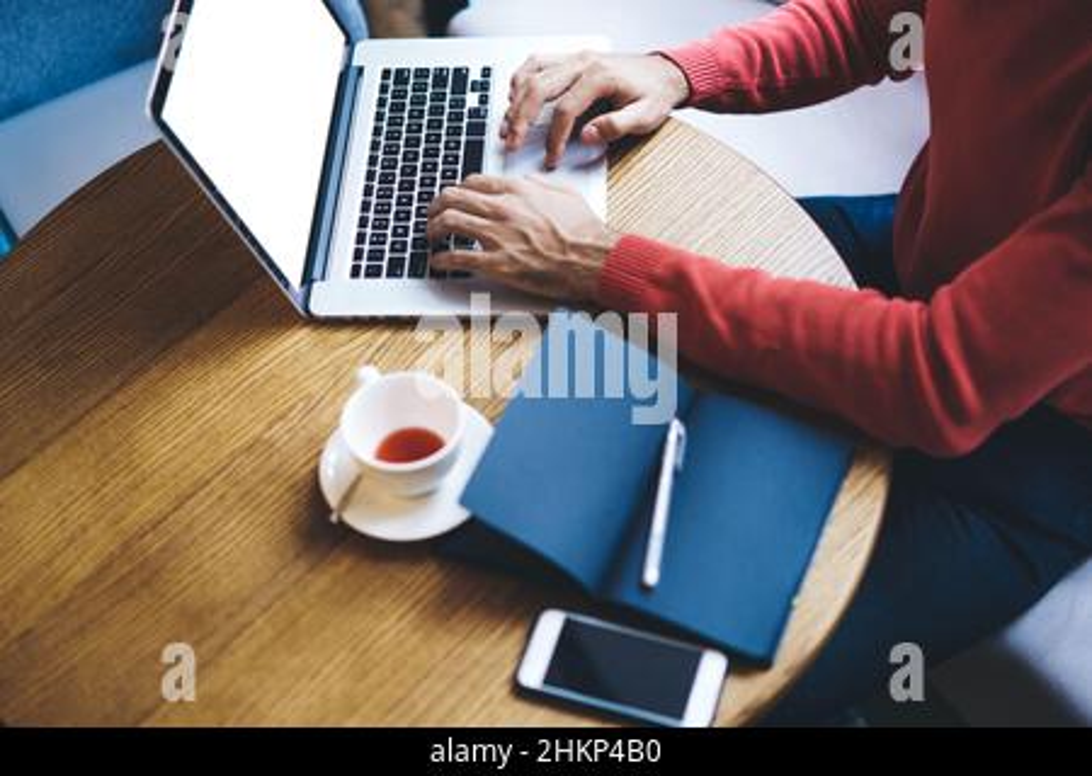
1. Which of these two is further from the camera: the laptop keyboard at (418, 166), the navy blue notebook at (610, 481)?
The laptop keyboard.
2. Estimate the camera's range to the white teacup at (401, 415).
1.22 meters.
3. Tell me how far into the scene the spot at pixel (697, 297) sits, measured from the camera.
1.25 meters.
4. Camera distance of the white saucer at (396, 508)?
1.20 meters.
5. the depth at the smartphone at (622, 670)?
1.13 meters.
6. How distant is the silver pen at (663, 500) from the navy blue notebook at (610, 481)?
0.04 meters.
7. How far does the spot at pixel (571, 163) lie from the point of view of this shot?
1.41 meters.
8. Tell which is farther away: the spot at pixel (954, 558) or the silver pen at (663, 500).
The spot at pixel (954, 558).
